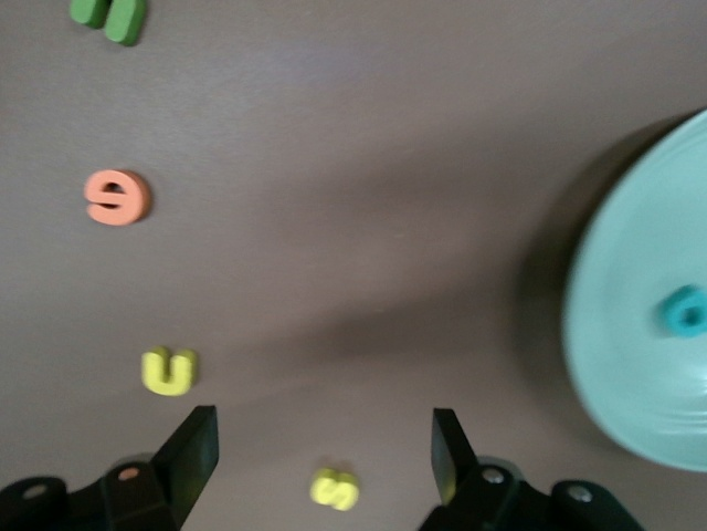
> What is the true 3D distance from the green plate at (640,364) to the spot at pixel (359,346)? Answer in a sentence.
Measured in 3D, the distance from the green plate at (640,364) to the spot at pixel (359,346) is 154 mm.
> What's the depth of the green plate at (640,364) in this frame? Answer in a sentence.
Relative to the camera, the green plate at (640,364) sits at a depth of 232 mm.
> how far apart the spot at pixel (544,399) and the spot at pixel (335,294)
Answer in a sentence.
As the crow flies, the spot at pixel (544,399) to the spot at pixel (335,294) is 134 mm.
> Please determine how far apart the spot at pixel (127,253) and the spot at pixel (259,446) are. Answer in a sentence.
The spot at pixel (127,253) and the spot at pixel (259,446) are 128 mm apart.
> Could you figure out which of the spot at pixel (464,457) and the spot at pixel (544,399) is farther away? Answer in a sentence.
Between the spot at pixel (544,399) and the spot at pixel (464,457), the one that lies farther from the camera is the spot at pixel (544,399).
